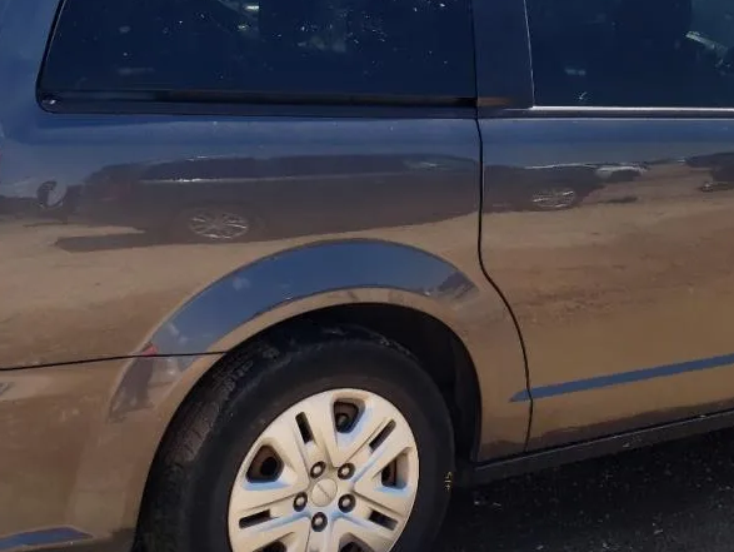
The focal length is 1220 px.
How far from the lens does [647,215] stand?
128 inches

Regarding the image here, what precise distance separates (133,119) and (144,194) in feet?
0.53

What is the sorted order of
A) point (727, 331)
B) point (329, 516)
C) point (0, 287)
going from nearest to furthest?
point (0, 287)
point (329, 516)
point (727, 331)

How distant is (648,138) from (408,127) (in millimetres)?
765

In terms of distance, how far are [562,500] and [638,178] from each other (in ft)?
3.89

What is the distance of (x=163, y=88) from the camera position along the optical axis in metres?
2.64

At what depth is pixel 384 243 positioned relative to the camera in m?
2.85

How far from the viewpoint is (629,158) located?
3223 millimetres

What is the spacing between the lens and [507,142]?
3.02 m

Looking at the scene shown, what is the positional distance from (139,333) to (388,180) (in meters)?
0.67

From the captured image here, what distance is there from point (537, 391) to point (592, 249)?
0.40 meters

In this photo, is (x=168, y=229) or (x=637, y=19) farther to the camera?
(x=637, y=19)

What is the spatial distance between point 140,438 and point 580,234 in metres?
1.24

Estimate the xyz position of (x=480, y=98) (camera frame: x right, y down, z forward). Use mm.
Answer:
(285, -443, 3024)

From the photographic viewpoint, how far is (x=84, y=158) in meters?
2.50

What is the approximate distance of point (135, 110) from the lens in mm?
2591

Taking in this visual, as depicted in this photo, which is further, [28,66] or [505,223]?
[505,223]

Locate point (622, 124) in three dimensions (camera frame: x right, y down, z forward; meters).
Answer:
(0.69, -0.41, 3.24)

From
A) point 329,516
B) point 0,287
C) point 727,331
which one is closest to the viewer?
point 0,287

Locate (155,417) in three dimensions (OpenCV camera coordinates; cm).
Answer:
(-46, 31, 268)

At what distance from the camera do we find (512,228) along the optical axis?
9.95 feet

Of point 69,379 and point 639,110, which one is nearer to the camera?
point 69,379

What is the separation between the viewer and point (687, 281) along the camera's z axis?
3.39 meters
